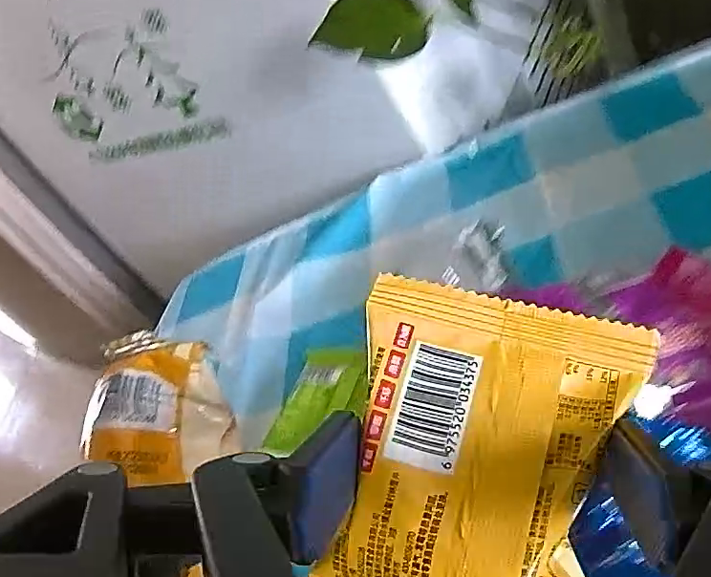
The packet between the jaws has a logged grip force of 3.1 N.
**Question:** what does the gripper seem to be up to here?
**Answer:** It looks like it's picking up a packaged item from a group of wrapped items on a checked cloth.

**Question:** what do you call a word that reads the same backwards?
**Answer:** A palindrome

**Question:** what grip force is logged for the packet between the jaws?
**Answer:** The logged grip force is 3.1 N.

**Question:** What distance is pixel (354, 69) from the camera at, in cm? Leave out the unit.
**Answer:** 43.9

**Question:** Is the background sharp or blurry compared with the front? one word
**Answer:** Blurry

**Question:** please estimate depth for the yellow packet at (488, 449)
Answer in cm. Leave out the unit.
**Answer:** 12.3

**Question:** Which of pixel (559, 155) or pixel (497, 29) is the shorter distance from the camera?
**Answer:** pixel (559, 155)

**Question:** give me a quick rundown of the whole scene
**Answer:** A dark two-jaw gripper is around a yellow packet with its barcode facing the camera, above a blue and white checked cloth. Other shiny wrappers in green, purple, blue and orange lie around it. Behind the cloth there's a pale surface with a green printed design, and some green leaves at the top.

